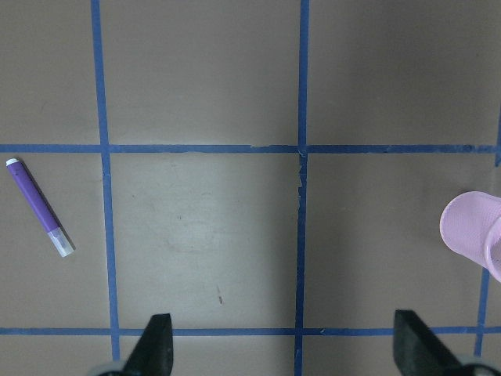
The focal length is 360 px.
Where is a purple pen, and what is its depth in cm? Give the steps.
Pixel: (14, 166)
Edges: (10, 159), (68, 254)
Size in pixels = sqrt((68 - 10)^2 + (254 - 159)^2) = 111 px
True size ≈ 13.3 cm
Depth = focal length * true size / size in pixels = 360 * 13.3 / 111 = 43.1 cm
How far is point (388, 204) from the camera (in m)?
0.45
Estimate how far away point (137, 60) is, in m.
0.43
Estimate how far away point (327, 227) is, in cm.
45.8
